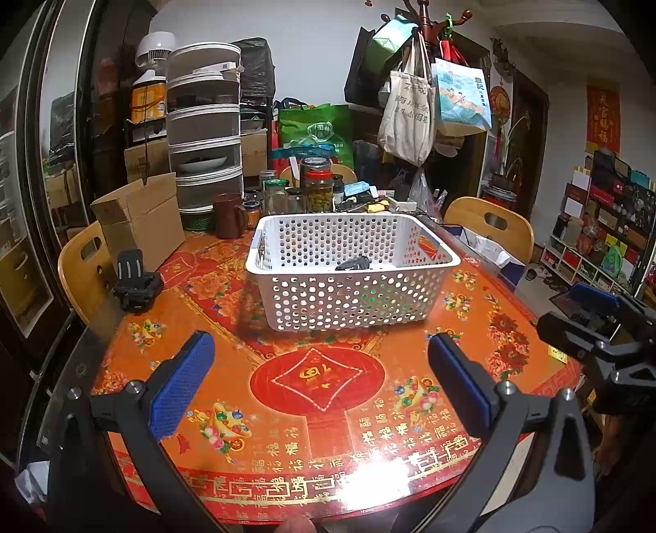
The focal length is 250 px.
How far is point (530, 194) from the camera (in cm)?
230.8
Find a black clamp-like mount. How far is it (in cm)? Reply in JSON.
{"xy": [135, 283], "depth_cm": 38.4}
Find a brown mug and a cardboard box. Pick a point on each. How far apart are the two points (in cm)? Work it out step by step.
Brown mug: at (229, 215), depth: about 64.1 cm
Cardboard box: at (140, 221), depth: about 43.5 cm
Difference in the image plane: about 14.7 cm
Depth difference = 64.1 - 43.5 = 20.6 cm
Total distance = sqrt(difference in the image plane^2 + depth difference^2) = sqrt(14.7^2 + 20.6^2) = 25.3 cm
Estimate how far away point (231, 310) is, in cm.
42.2
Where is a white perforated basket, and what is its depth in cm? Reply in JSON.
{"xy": [283, 301], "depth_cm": 33.1}
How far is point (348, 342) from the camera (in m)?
0.370
